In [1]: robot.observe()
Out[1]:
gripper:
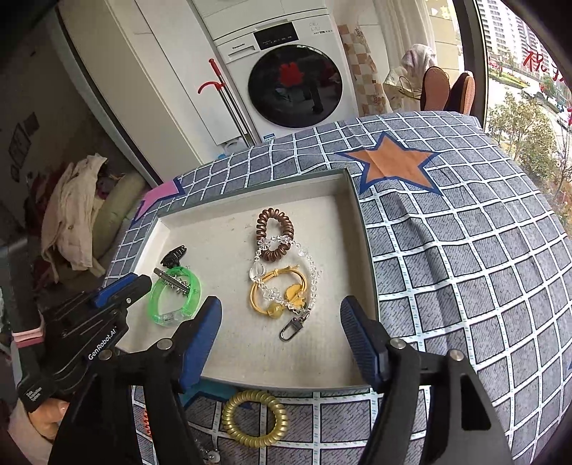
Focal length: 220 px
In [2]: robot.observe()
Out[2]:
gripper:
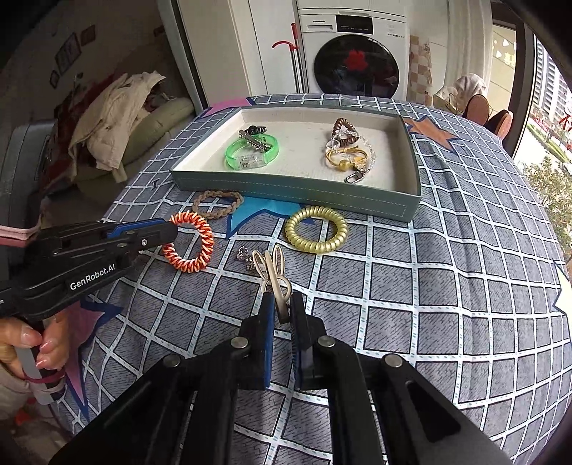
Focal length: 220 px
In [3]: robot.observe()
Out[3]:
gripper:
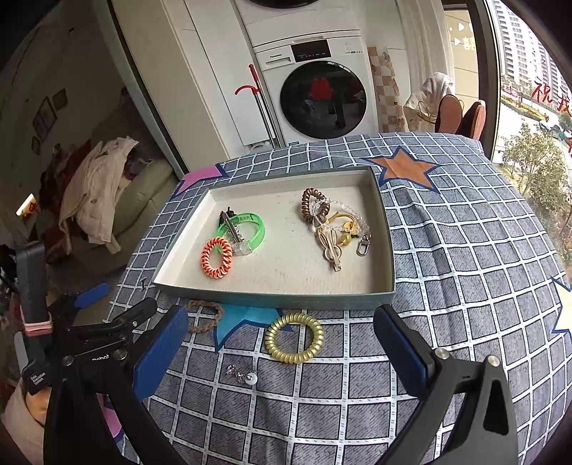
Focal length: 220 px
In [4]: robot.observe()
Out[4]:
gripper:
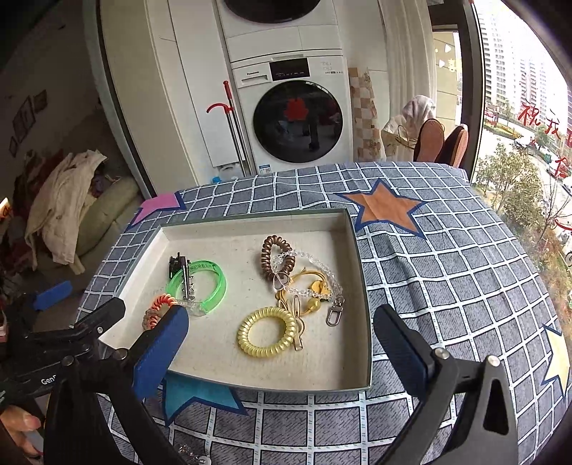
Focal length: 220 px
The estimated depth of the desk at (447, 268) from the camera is 21.0 centimeters.
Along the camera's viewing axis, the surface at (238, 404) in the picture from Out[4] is 15.3 centimeters out.
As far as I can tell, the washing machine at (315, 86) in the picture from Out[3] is 96.1 centimeters from the camera.
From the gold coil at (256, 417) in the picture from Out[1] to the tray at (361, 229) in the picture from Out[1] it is 18.2 centimeters.
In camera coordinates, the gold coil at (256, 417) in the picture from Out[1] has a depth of 13.7 centimeters.
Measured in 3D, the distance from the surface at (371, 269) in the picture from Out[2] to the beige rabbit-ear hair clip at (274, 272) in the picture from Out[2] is 8.5 centimeters.
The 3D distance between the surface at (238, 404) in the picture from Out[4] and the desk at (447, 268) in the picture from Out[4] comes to 27.0 centimeters.
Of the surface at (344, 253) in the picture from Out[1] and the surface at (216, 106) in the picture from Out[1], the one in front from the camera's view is the surface at (344, 253) in the picture from Out[1].
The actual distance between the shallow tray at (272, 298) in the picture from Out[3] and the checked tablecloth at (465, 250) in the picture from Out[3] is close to 23.3 centimeters.
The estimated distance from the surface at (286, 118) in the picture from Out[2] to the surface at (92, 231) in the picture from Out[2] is 34.4 centimeters.
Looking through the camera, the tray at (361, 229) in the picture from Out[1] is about 17.9 centimeters away.
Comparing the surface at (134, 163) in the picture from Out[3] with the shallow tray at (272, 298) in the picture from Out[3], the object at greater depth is the surface at (134, 163) in the picture from Out[3].
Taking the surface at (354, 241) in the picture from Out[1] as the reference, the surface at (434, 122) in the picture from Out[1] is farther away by 8.1 centimeters.
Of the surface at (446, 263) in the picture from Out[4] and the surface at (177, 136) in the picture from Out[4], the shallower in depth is the surface at (446, 263) in the picture from Out[4].
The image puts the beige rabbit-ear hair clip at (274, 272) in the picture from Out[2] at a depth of 13.9 centimeters.
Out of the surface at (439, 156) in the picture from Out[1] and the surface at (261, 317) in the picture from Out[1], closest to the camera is the surface at (261, 317) in the picture from Out[1].
